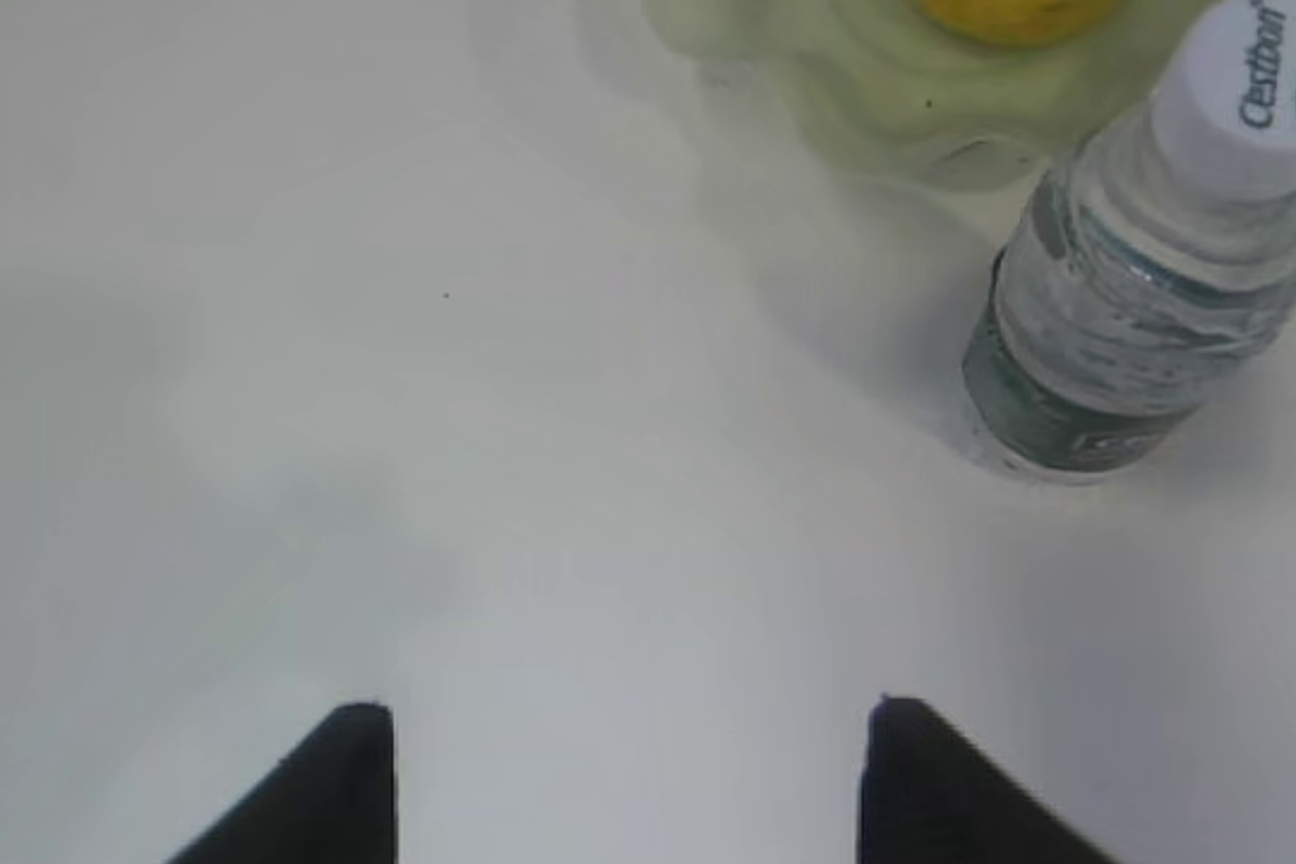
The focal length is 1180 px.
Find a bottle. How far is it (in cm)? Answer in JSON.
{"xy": [1155, 267], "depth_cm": 23.2}
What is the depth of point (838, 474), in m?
0.366
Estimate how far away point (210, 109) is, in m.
0.443
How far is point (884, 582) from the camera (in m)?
0.355
